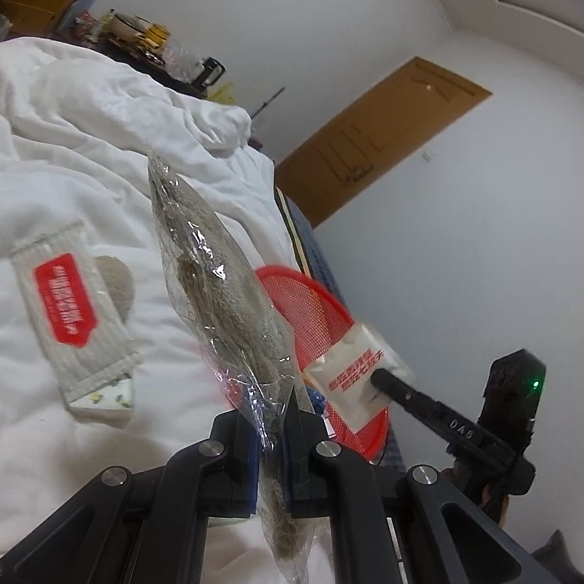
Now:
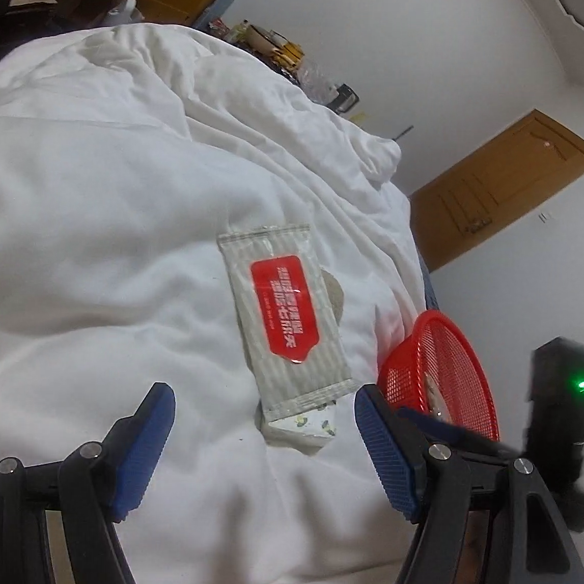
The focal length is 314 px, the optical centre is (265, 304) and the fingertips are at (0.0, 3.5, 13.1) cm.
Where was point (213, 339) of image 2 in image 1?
[6, 340]
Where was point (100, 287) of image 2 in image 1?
out of view
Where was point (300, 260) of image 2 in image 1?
[73, 256]
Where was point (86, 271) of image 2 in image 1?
out of view
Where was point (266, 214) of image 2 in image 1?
[54, 219]
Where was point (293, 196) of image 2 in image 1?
[96, 191]
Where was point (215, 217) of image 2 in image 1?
[0, 238]
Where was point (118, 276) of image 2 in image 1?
out of view
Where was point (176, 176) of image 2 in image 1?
out of view
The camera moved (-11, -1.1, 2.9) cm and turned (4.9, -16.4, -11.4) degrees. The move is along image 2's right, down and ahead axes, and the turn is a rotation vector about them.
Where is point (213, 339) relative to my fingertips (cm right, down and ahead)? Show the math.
In image 1: (6, 340)
Lens distortion: too large to triangulate
Estimated depth ~ 19.7 cm
Right of the camera = (x - centre x) * depth / focal length = (213 - 265) * 19.7 / 314 = -3.3 cm
Down from the camera = (y - centre y) * depth / focal length = (339 - 304) * 19.7 / 314 = 2.2 cm
Offset = (right, down, depth) - fingertips = (-3.3, 2.2, 19.7) - (0.0, 3.5, 13.1) = (-3.3, -1.3, 6.6) cm
Between the fingers? no
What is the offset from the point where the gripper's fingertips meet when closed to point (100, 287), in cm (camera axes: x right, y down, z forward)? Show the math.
In image 1: out of view, so can't triangulate
Estimated depth ~ 14.2 cm
Right of the camera ~ -8.3 cm
Down from the camera ~ -0.9 cm
Offset = (right, down, depth) - fingertips = (-8.3, -0.9, 14.2) - (0.0, 3.5, 13.1) = (-8.3, -4.4, 1.1) cm
Between the fingers? no
